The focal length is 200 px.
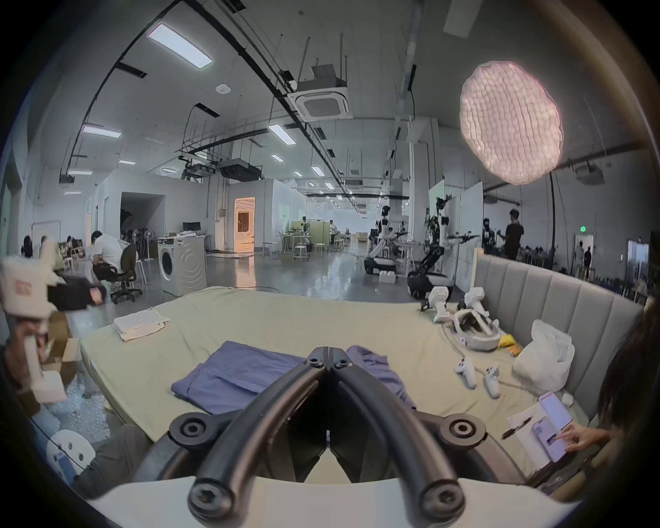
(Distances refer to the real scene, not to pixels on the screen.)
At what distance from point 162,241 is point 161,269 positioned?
45.3 cm

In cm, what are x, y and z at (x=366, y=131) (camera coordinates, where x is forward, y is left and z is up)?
(632.2, -138.6, 509.4)

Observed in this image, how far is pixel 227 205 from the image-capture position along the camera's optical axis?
7.401 m

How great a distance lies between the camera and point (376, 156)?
752.2 centimetres

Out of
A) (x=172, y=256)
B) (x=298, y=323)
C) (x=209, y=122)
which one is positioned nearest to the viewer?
(x=298, y=323)

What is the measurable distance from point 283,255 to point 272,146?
15.032 feet

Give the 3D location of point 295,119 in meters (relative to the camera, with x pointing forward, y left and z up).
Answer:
(3.683, 0.816, 3.375)

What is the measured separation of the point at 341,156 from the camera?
7.863 m

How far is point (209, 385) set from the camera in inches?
16.66

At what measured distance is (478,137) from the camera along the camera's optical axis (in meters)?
0.938

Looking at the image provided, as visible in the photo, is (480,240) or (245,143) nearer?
(480,240)

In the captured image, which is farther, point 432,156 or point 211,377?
point 432,156

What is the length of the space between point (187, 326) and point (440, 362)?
1.081 metres

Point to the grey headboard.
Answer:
[557, 303]

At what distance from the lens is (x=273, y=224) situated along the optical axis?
7.120 m

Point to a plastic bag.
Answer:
(543,357)

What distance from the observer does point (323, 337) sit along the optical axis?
78.4 centimetres

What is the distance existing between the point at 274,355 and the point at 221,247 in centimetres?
806.6

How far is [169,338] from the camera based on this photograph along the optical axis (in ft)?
1.968
